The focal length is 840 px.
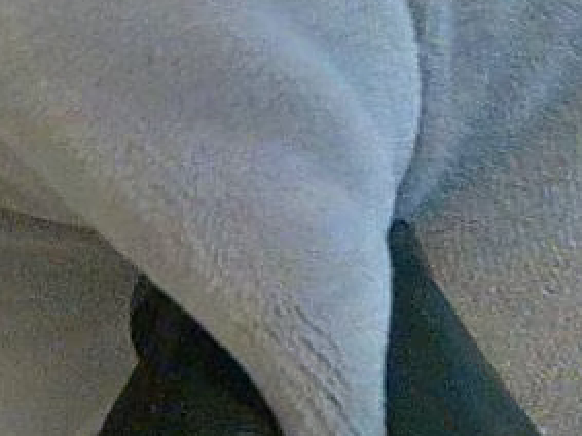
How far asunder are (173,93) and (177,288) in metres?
0.015

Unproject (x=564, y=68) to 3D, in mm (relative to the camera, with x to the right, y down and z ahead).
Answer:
(31, -17, 97)

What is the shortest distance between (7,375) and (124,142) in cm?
10.2

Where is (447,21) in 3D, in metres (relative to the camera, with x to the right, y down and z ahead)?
(0.016, -0.020, 0.088)

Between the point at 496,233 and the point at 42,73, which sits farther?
the point at 496,233

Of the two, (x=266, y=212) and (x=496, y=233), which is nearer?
(x=266, y=212)

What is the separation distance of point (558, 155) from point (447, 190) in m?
0.013

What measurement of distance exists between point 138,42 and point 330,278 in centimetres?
2.3

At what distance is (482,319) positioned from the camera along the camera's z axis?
9.4 centimetres

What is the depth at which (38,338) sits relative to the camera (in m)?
0.136

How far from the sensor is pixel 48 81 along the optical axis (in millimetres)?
64

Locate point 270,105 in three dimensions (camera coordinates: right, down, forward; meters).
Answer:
(-0.002, -0.009, 0.064)

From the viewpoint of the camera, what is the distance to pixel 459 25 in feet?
0.294

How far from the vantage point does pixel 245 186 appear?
0.203 feet

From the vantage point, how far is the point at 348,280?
0.203ft

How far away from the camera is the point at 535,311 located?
0.094 meters

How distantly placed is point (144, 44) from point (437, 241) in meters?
0.045

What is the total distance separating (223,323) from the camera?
6.0 centimetres

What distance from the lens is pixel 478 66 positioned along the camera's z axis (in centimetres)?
9.2

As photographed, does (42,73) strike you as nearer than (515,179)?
Yes
